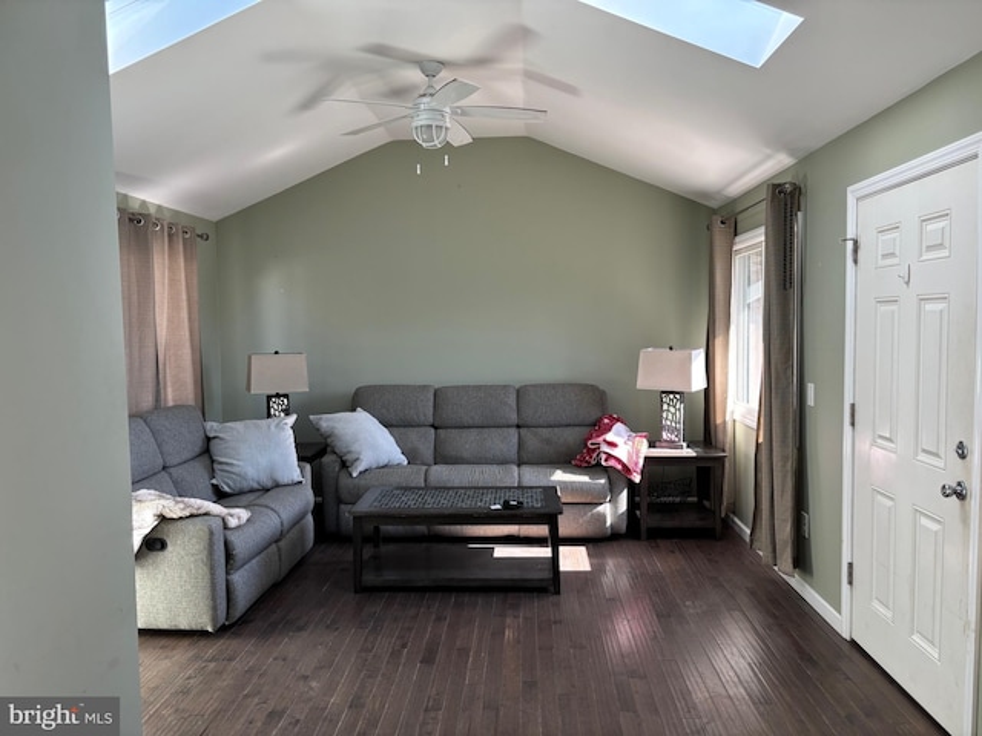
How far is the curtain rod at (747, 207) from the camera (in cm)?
469.5
